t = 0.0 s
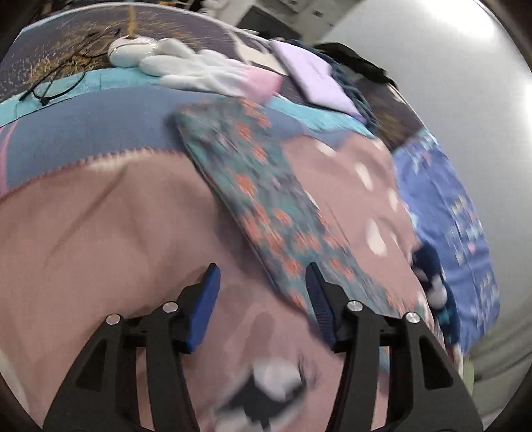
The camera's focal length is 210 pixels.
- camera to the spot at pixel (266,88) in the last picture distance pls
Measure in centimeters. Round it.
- around 21 cm
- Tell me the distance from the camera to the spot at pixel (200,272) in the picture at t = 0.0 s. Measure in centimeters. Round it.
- around 10 cm
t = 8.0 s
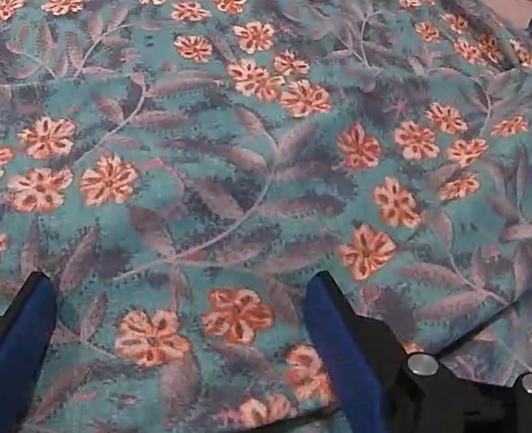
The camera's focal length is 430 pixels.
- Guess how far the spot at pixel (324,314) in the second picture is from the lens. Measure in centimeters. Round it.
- around 10 cm
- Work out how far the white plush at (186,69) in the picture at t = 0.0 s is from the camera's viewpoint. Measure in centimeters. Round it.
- around 14 cm
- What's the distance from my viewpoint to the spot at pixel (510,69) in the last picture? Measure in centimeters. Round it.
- around 20 cm
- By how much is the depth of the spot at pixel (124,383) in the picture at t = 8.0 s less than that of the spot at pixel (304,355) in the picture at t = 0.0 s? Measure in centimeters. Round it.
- 2 cm
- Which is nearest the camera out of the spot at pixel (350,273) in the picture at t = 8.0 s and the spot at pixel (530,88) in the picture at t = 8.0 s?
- the spot at pixel (350,273) in the picture at t = 8.0 s
